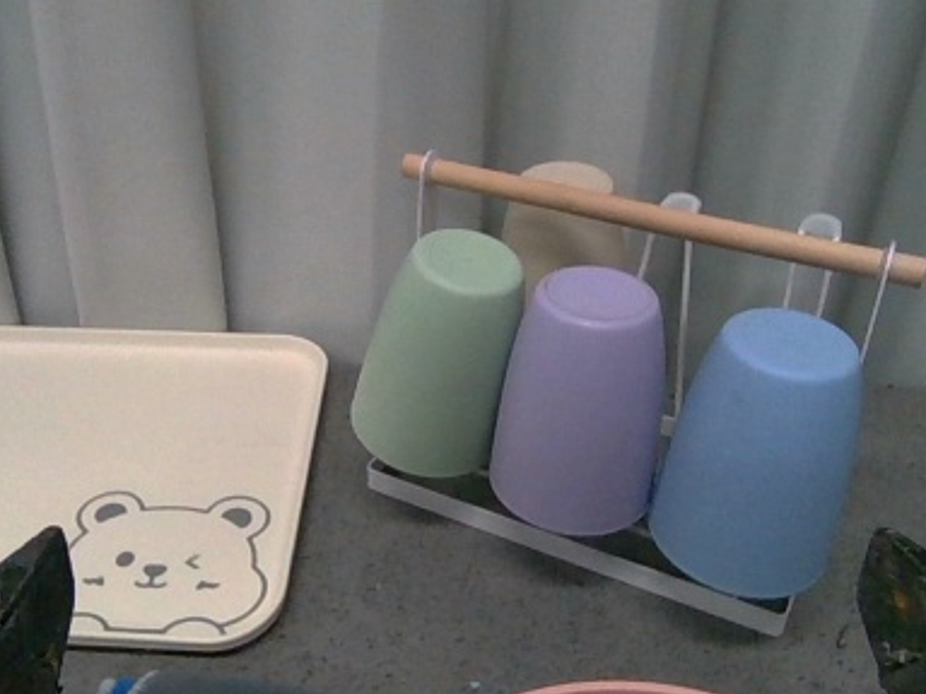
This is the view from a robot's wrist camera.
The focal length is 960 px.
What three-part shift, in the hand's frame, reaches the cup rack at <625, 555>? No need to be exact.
right 119 mm, down 262 mm, forward 282 mm

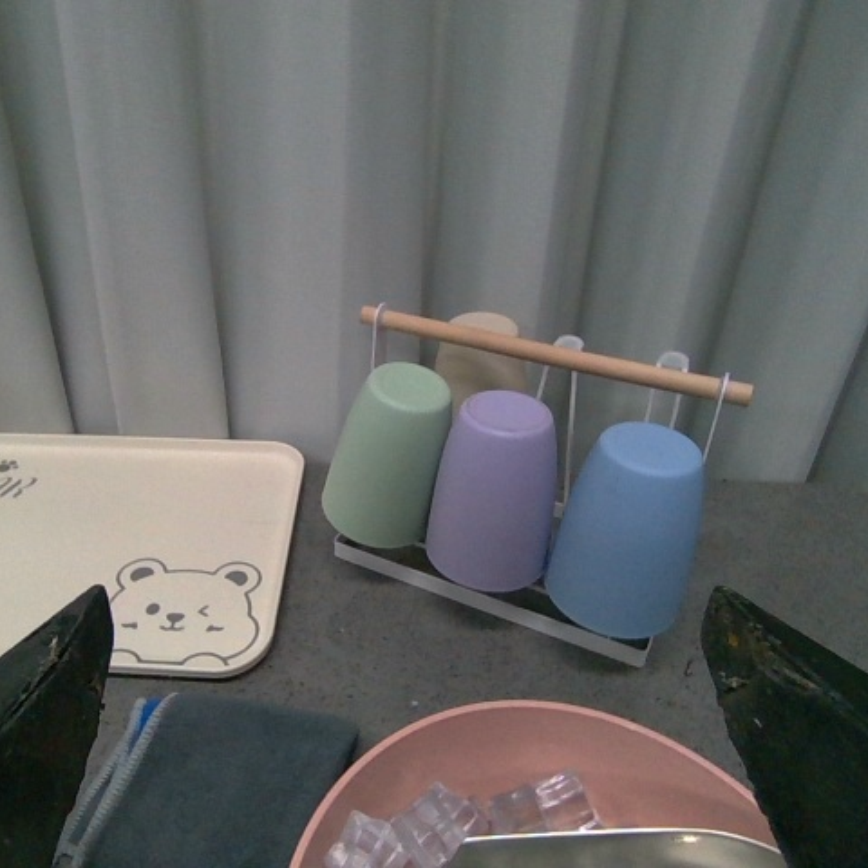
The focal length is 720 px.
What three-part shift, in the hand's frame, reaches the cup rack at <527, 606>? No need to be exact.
right 120 mm, down 265 mm, forward 285 mm

